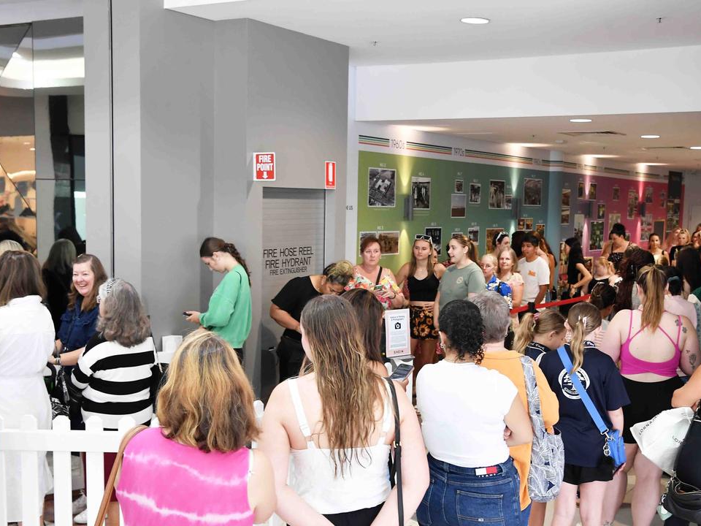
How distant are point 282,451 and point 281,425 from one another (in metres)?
0.08

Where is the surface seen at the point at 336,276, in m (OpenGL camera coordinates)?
(-0.09, -0.09, -5.03)

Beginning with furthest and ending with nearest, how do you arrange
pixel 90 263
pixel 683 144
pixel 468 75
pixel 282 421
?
1. pixel 683 144
2. pixel 468 75
3. pixel 90 263
4. pixel 282 421

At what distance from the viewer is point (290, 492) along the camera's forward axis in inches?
91.6

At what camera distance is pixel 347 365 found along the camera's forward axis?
7.54ft

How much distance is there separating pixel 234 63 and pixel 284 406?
12.9 ft

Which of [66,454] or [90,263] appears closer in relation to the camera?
[66,454]

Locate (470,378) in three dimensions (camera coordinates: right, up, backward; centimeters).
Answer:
(42, -40, -265)

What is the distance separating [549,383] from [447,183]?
21.1 feet

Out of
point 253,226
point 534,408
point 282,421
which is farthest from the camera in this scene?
point 253,226

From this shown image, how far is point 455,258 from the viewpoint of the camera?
20.3ft

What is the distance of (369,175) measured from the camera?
8.15m

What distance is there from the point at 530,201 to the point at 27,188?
25.3 ft

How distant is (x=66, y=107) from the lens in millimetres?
6292

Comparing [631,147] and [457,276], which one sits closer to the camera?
[457,276]

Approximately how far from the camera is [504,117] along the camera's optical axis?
7.02 metres

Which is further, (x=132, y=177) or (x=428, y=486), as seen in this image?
(x=132, y=177)

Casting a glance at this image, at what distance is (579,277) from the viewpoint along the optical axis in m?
9.66

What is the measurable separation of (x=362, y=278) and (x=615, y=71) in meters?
2.77

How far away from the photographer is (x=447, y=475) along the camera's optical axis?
2744mm

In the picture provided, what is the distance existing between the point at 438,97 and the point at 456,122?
0.43 meters

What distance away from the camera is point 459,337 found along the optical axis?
2690 millimetres

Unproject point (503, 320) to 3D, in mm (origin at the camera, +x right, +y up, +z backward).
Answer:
(587, -220, -2932)
